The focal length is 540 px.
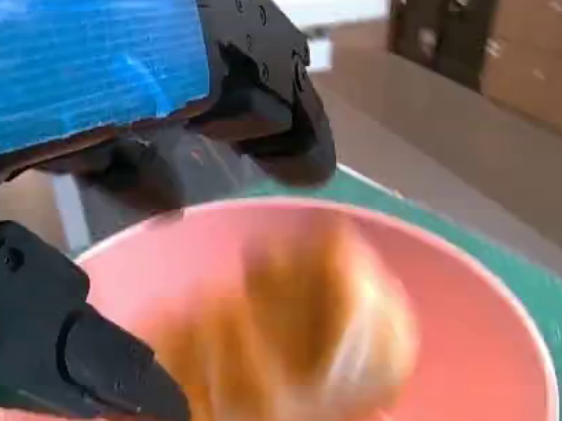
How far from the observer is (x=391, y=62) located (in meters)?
3.268

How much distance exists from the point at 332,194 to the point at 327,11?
0.622 metres

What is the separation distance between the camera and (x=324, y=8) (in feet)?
3.324

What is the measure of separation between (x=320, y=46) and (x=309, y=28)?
0.045m

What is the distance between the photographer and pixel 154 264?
0.891ft

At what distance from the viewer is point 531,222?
174.1 centimetres

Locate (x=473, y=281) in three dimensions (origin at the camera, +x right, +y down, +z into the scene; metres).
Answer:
(0.085, 0.032, 0.249)

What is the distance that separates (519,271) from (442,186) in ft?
5.212

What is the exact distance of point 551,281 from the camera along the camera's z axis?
0.396 metres

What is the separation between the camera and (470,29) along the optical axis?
2658 millimetres

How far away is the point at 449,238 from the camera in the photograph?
0.437m

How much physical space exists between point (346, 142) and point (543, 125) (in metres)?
0.810

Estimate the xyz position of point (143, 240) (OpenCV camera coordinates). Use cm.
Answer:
(-7.0, 1.5, 26.8)

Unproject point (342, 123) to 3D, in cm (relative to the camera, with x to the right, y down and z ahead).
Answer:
(25.9, -37.7, 243.9)

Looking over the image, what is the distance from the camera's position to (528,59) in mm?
2363

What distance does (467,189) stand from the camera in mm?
1922

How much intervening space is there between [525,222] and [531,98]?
85.4 cm

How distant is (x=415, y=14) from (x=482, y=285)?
3026mm
